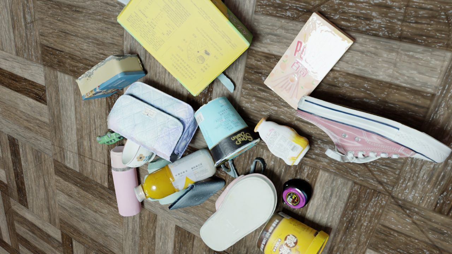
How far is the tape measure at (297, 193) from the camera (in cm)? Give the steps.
Endpoints: (297, 178), (297, 208)
Real span ≈ 6.3 cm
Span in the image = 208 - 178 = 30 px
Focal length ≈ 320 px
Distance = focal length · real span / span in the image = 320 · 6.3 / 30 = 67.2 cm
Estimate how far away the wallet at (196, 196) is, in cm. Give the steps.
Endpoints: (169, 209), (224, 181)
Real span ≈ 15.0 cm
Span in the image = √((224 - 169)² + (209 - 181)²) = 62 px
Distance = focal length · real span / span in the image = 320 · 15.0 / 62 = 77.4 cm
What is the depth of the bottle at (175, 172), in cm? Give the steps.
Endpoints: (135, 195), (213, 159)
Real span ≈ 19.5 cm
Span in the image = √((213 - 135)² + (195 - 159)²) = 86 px
Distance = focal length · real span / span in the image = 320 · 19.5 / 86 = 72.6 cm
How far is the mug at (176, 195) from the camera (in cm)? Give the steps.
Endpoints: (164, 158), (164, 204)
Real span ≈ 11.4 cm
Span in the image = 204 - 158 = 46 px
Distance = focal length · real span / span in the image = 320 · 11.4 / 46 = 79.3 cm
